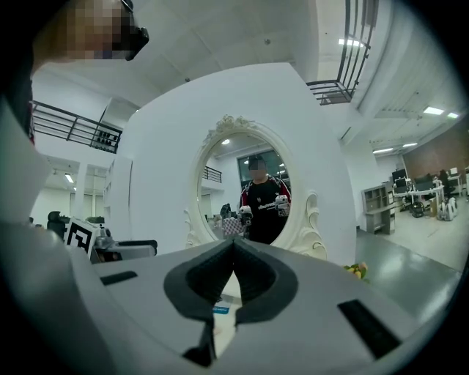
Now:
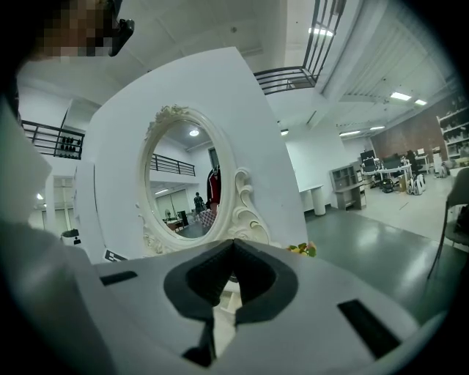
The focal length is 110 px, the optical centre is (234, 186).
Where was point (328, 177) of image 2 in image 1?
[360, 197]
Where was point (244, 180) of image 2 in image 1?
[311, 202]
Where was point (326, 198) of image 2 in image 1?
[356, 219]
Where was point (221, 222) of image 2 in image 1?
[287, 240]
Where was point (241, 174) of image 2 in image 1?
[312, 197]
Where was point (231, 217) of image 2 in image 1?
[297, 236]
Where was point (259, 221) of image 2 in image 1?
[322, 243]
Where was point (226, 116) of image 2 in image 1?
[293, 135]
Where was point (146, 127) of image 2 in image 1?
[204, 134]
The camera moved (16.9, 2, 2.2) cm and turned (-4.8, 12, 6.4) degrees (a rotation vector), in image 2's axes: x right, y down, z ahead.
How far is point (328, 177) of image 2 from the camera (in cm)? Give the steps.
Match in image 1: (360, 197)
Lens distortion: too large to triangulate
Estimated depth ≈ 261.9 cm
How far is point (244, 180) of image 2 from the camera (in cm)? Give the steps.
Match in image 1: (311, 202)
Lens distortion: too large to triangulate
Estimated depth ≈ 36.8 cm
